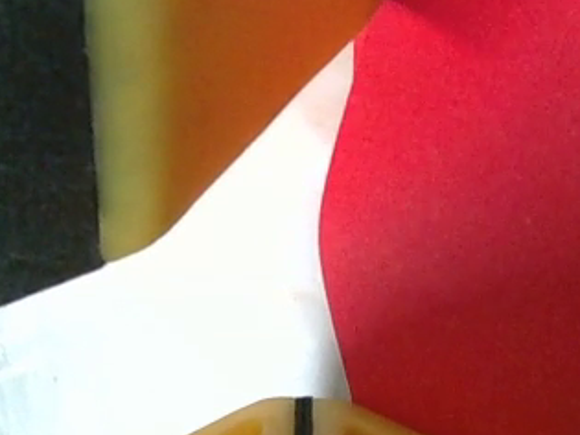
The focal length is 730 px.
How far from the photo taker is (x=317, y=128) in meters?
0.087

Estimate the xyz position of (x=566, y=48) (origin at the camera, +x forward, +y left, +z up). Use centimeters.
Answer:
(6.0, -2.3, 1.4)

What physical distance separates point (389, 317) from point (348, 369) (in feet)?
0.037

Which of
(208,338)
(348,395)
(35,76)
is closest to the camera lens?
(35,76)

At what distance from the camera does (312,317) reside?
0.096 meters

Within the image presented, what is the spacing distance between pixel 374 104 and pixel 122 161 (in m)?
0.036

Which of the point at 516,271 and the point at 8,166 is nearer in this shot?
the point at 8,166

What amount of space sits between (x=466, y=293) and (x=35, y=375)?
0.152 metres

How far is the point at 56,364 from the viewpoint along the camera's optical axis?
181 mm

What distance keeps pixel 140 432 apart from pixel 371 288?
0.271ft

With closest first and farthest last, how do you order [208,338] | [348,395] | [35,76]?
[35,76] → [348,395] → [208,338]

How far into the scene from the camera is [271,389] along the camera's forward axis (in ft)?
0.352

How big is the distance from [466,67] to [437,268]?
0.070 ft

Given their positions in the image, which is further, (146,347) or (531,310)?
(146,347)

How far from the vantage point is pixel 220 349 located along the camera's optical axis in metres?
0.116

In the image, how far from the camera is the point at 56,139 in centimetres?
4.7

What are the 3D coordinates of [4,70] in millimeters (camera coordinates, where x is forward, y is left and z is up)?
(42, 17, 9)

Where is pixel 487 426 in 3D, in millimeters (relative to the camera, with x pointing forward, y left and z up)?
(76, -20, -22)

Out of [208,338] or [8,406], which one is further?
[8,406]

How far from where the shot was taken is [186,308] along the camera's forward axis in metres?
0.122

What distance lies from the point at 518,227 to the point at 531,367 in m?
0.014

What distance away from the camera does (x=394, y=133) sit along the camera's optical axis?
77mm

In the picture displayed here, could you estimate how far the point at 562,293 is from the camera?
0.066 meters
